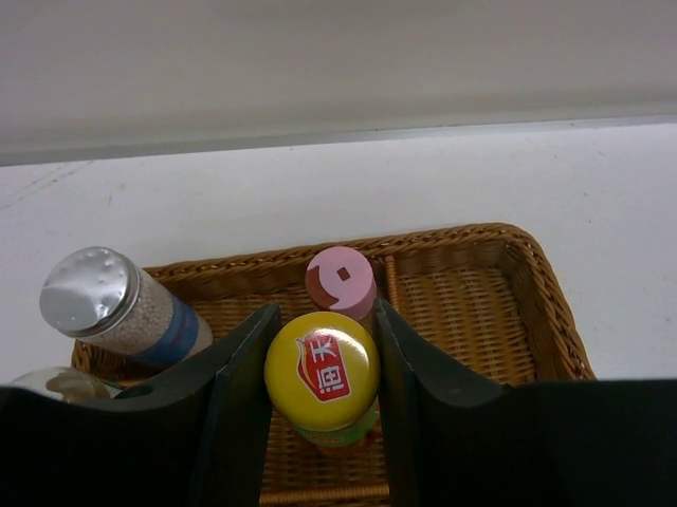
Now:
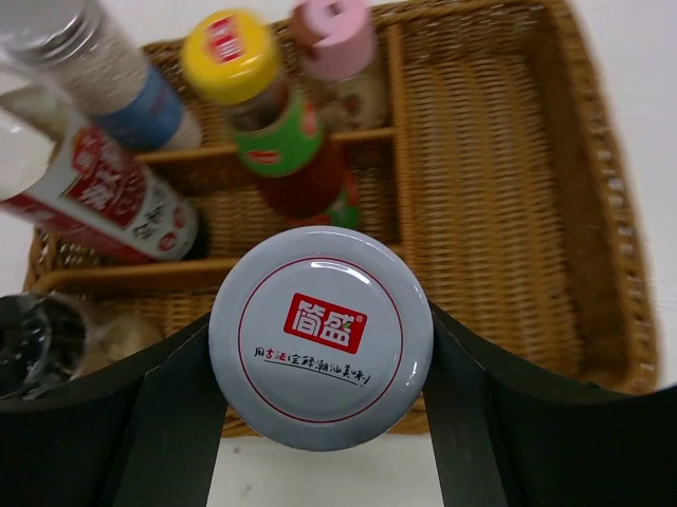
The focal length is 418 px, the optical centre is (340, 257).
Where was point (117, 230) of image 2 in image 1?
hidden
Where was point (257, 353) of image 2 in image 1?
moved
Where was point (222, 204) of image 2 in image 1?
hidden
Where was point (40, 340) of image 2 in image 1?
out of view
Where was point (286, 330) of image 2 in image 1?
moved
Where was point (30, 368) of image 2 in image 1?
out of view
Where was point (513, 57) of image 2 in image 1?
[490, 270]
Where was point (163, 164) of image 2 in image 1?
hidden
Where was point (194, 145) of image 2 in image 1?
hidden
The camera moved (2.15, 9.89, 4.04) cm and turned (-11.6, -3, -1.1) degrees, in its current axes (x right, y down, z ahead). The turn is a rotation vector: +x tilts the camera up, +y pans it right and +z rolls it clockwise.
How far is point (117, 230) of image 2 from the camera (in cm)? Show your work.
In image 1: hidden, so can't triangulate
Depth by eye ≈ 24.4 cm
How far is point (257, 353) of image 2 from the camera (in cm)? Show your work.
In image 1: it moved, so can't triangulate
Depth by eye ≈ 10.7 cm
